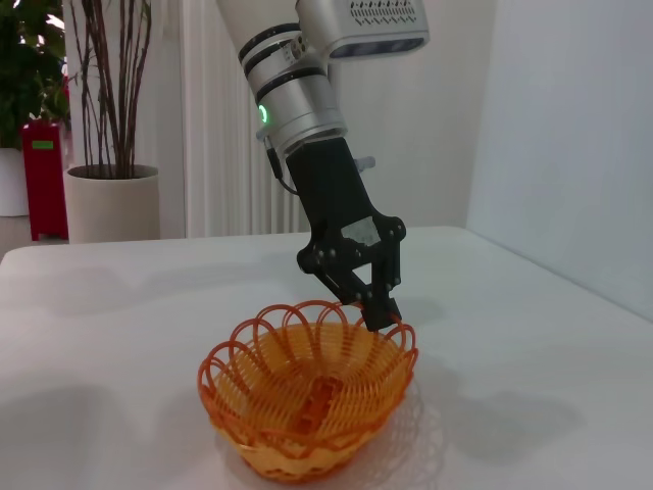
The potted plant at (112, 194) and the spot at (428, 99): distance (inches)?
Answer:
48.5 inches
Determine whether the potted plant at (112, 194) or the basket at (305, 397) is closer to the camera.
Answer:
The basket
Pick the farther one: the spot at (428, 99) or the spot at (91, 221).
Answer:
The spot at (91, 221)
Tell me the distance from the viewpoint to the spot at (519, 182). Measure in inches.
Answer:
29.4 inches
